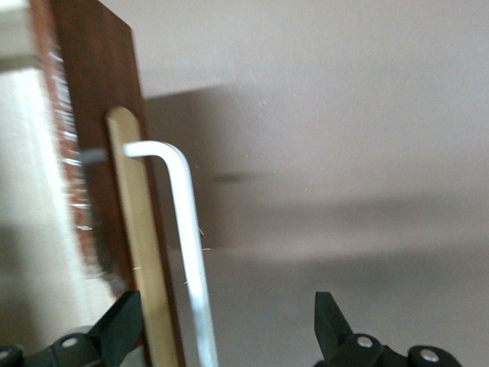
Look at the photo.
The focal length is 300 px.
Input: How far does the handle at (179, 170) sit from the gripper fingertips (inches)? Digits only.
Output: 3.0
